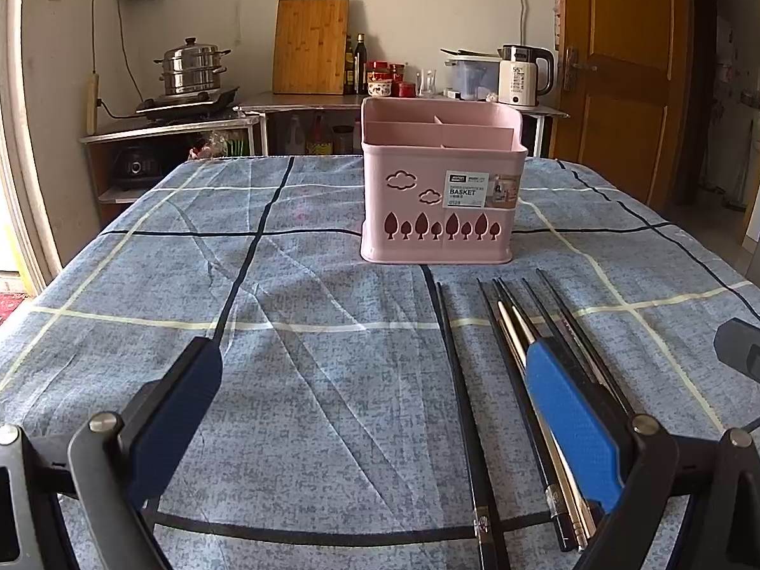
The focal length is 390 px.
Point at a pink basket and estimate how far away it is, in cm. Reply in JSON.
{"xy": [440, 189], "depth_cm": 33.3}
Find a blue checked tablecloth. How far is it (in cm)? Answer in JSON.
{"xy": [121, 275], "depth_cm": 31.7}
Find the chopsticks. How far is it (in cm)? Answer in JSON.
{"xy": [511, 365], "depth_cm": 23.2}
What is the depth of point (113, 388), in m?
0.194
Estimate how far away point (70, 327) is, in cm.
24.2
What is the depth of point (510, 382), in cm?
22.1
